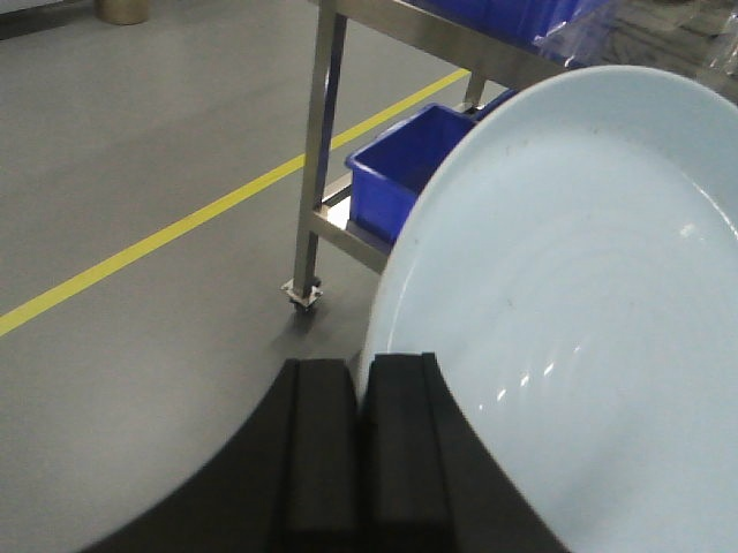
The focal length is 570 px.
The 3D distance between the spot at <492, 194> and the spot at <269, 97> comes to 238.1 cm.
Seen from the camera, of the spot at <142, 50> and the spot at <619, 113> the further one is the spot at <142, 50>.
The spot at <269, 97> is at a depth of 240.8 cm.
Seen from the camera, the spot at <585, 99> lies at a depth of 16.0 cm.
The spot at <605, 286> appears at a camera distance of 16.7 cm.
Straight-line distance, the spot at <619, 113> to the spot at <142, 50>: 275.4 cm.
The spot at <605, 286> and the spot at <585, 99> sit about 5.4 cm from each other.
